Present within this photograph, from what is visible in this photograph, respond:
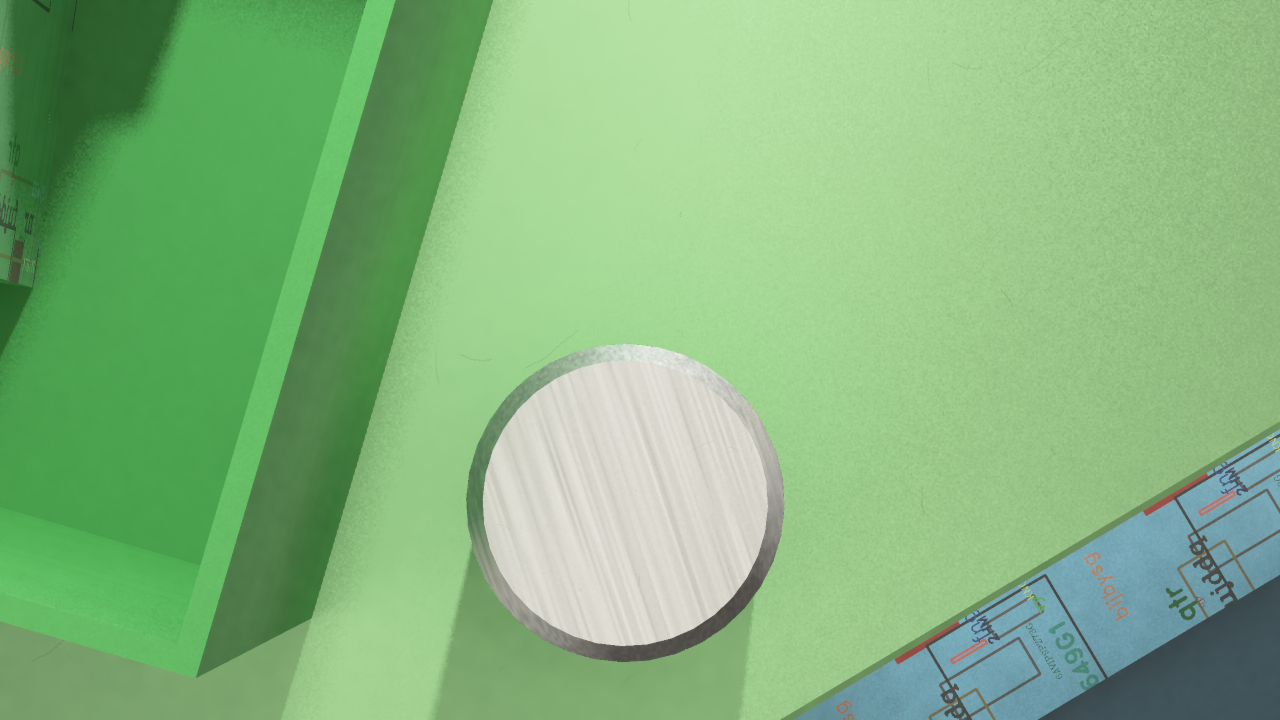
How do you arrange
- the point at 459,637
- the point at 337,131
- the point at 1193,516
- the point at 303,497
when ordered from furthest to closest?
the point at 1193,516 > the point at 459,637 > the point at 303,497 > the point at 337,131

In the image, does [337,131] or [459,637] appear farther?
[459,637]

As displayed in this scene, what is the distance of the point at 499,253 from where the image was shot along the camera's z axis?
830 millimetres

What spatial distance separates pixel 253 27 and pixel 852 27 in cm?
16.0

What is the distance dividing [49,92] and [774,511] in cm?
23.1

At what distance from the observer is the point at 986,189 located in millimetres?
830

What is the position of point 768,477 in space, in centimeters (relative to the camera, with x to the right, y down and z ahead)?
(3.0, 2.7, 71.9)

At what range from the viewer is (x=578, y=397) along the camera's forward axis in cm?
71.8

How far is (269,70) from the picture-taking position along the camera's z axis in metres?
0.828

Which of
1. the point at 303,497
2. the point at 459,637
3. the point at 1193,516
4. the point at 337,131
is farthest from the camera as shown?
the point at 1193,516

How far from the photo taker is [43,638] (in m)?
0.826

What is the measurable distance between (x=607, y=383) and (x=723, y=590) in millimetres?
55

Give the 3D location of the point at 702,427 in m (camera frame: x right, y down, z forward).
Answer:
(0.014, 0.016, 0.718)

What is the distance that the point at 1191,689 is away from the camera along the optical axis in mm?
1578

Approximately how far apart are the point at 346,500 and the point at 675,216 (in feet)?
0.381

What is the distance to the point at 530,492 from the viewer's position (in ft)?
2.355

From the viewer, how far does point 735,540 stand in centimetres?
71.7

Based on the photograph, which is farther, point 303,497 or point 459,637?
point 459,637

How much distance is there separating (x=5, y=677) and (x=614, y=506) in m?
0.202

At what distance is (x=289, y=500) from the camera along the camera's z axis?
2.245 ft

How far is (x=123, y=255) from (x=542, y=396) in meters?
0.162

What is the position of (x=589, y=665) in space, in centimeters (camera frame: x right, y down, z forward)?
(-1.3, 8.1, 82.6)
